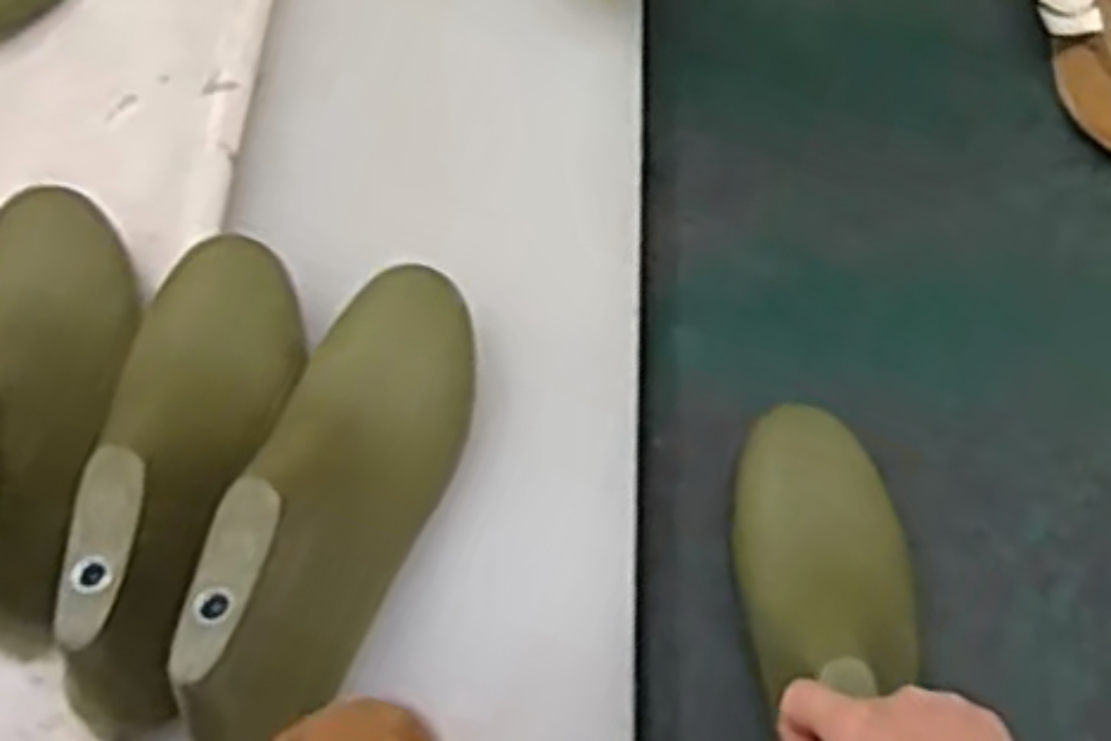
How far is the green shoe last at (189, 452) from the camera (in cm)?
68.3
